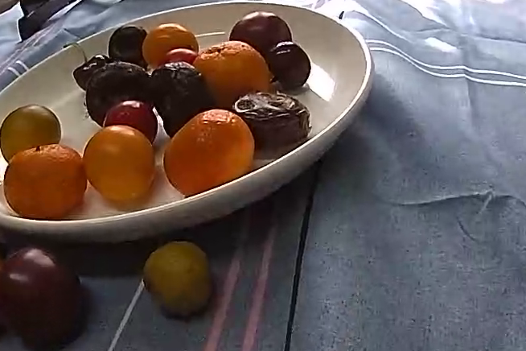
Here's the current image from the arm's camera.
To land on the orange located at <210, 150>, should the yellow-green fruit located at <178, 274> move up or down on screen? up
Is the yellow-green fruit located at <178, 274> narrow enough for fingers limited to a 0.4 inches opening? nope
